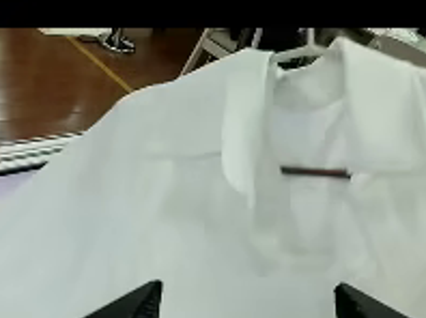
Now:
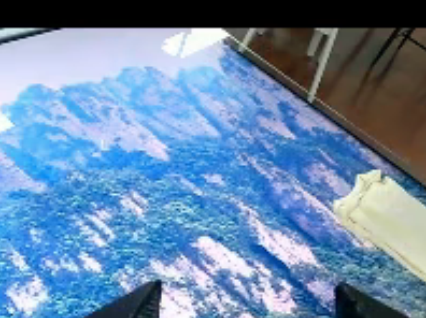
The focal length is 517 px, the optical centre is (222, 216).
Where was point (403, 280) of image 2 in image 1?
out of view
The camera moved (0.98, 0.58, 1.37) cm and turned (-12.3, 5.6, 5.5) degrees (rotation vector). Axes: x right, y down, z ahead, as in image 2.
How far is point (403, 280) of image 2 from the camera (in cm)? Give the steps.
In image 1: out of view, so can't triangulate
Depth ≈ 62.0 cm
